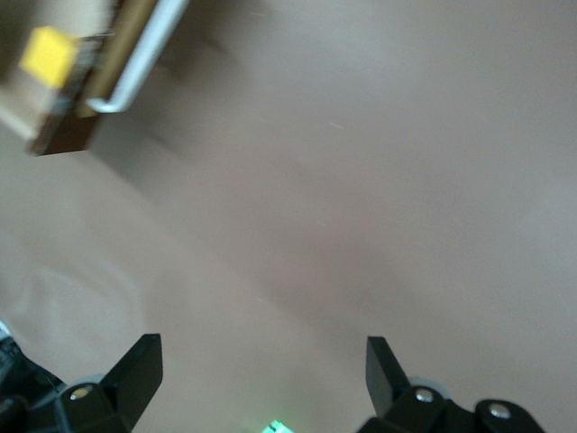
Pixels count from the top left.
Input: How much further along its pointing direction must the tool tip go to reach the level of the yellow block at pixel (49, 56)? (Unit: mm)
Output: 243 millimetres or so.
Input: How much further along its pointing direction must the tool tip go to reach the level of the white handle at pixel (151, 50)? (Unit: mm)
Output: 257 millimetres or so.
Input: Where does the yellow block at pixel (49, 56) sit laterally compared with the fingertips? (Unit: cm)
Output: My estimate is 25.2 centimetres to the left.
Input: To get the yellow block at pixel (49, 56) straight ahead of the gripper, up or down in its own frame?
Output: It's up.
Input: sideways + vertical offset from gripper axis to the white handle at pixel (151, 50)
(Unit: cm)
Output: Shift 14.5 centimetres to the left and 22.2 centimetres up.
